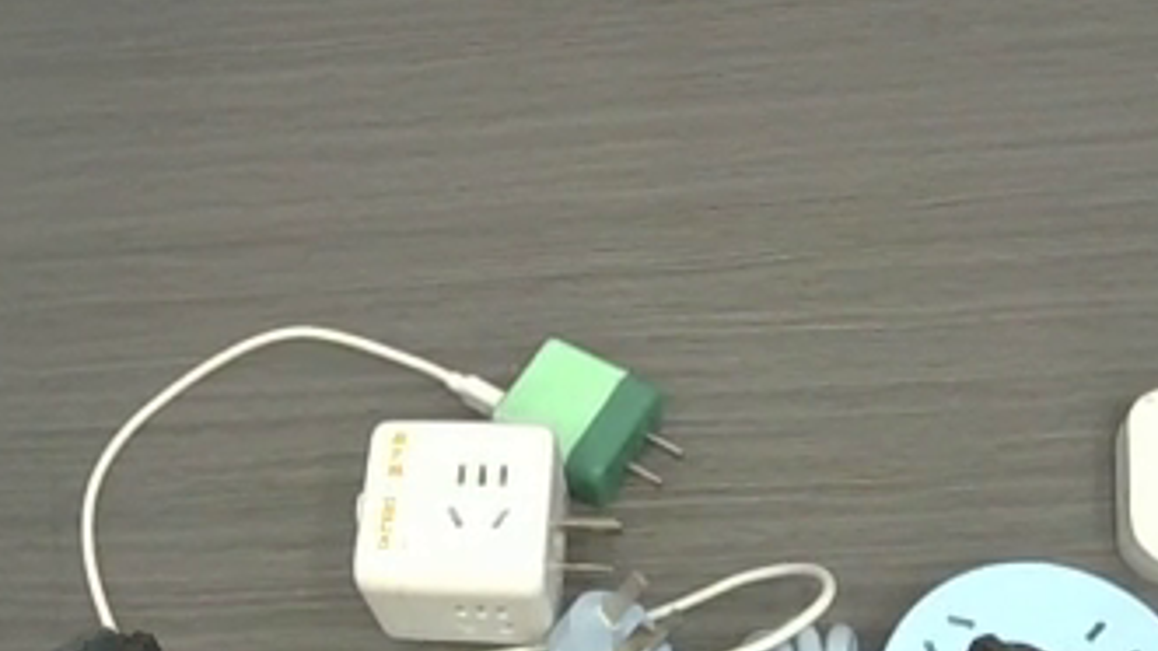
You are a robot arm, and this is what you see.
Query: To move the round blue socket closer to the middle of the picture, which way would it have to go, left or right?
Result: Left.
Query: If I push the round blue socket from its left side, will it move toward the centre or away from the centre of the photo?
Result: Away from the centre.
